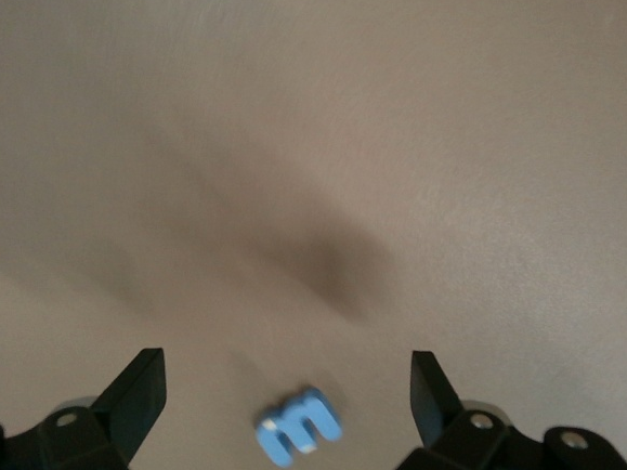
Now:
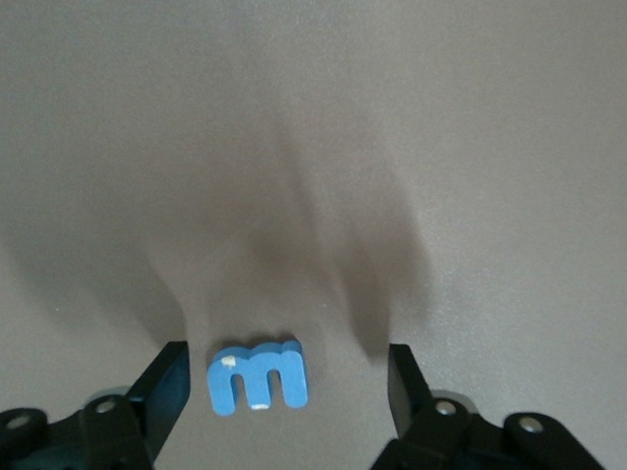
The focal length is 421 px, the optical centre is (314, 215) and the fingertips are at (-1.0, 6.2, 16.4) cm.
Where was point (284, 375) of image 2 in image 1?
[313, 419]
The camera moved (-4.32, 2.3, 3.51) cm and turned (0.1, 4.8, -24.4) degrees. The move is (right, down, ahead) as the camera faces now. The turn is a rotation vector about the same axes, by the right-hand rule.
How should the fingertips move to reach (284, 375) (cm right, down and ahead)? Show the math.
Match in image 1: (313, 419)
Lens distortion: small
Without the rotation = (313, 419) rotated by (-0.1, -4.8, 24.4) degrees = (193, 396)
Disparity in x = 193 - 284 = -91 px
Pixels from centre = 193 - 314 = -121 px
Depth = (focal length * move right - pixels from centre * move ahead) / disparity = (421 * (-4.32) - (-121) * 3.51) / (-91) = (-1818.72 - (-424.71)) / (-91) = -1394.01 / (-91) = 15.3 cm
Right of the camera = (x - centre x) * depth / focal length = (284 - 314) * 15.3 / 421 = -1.1 cm
Down from the camera = (y - centre y) * depth / focal length = (375 - 215) * 15.3 / 421 = 5.8 cm
Offset = (right, down, depth) - fingertips = (-1.1, 5.8, 15.3) - (-1.0, 6.2, 16.4) = (-0.1, -0.4, -1.1) cm
Between the fingers? yes
